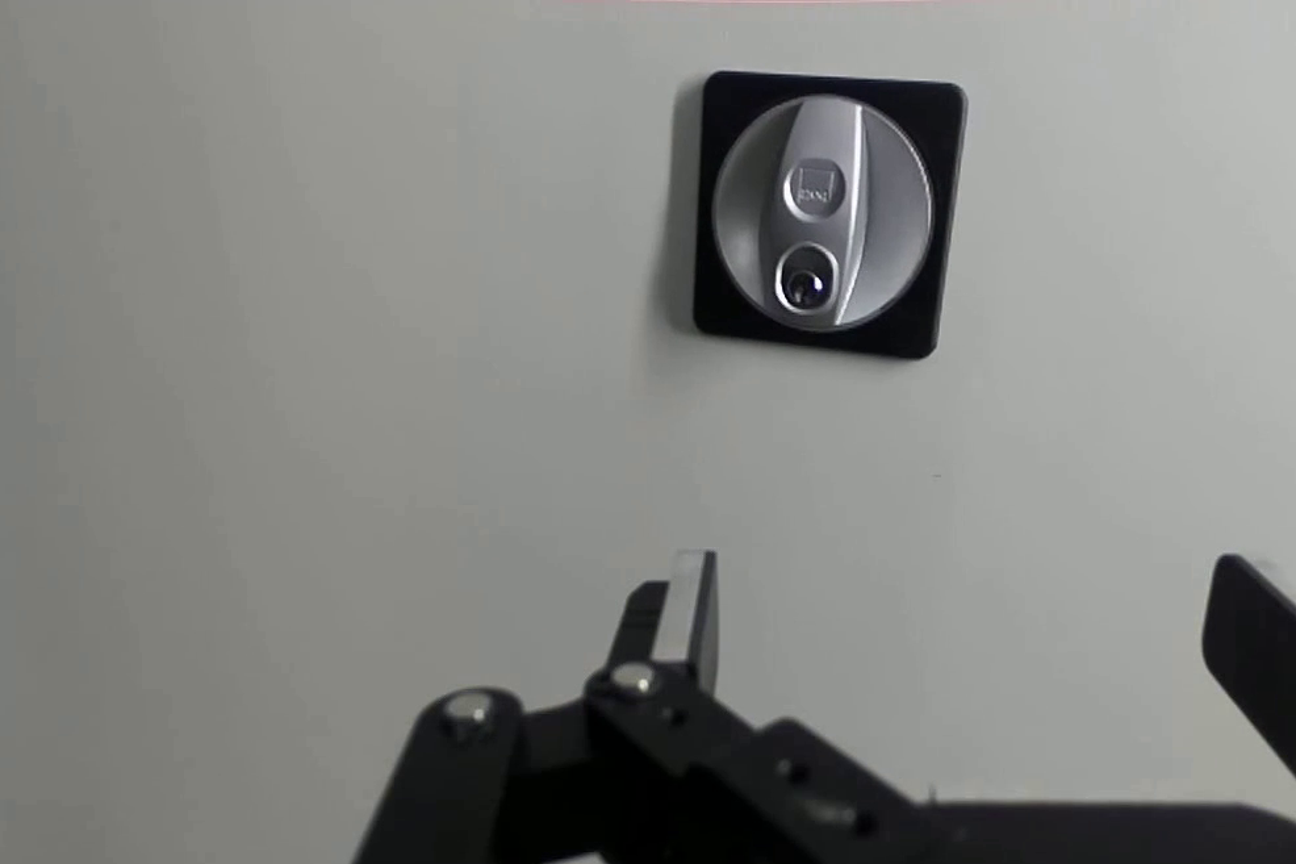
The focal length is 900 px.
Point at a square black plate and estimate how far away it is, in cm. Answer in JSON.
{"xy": [728, 311], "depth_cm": 33.5}
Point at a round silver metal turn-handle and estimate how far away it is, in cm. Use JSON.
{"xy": [823, 209], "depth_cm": 30.6}
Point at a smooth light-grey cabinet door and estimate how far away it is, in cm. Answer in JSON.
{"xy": [1070, 433], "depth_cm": 31.9}
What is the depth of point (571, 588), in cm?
38.5
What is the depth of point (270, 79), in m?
0.36
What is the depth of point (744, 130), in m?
0.32
